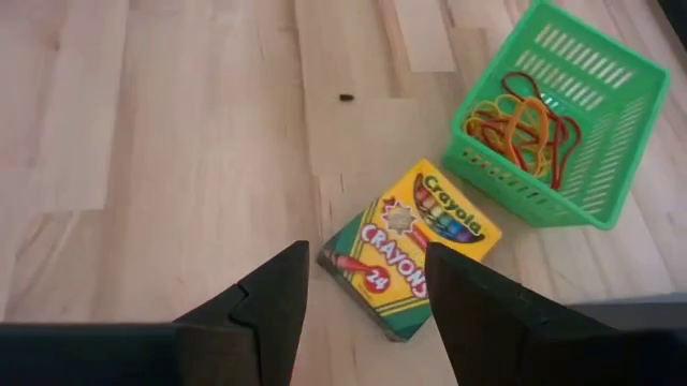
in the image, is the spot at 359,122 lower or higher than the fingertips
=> higher
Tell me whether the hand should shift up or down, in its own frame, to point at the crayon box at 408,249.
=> down
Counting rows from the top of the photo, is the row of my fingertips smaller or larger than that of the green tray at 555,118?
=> larger
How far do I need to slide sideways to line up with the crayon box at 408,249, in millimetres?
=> 30 mm to the right
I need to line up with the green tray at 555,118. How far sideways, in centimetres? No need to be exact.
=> 17 cm to the right
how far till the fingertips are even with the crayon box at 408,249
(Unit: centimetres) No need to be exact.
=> roughly 9 cm
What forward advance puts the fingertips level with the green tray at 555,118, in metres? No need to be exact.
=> roughly 0.20 m
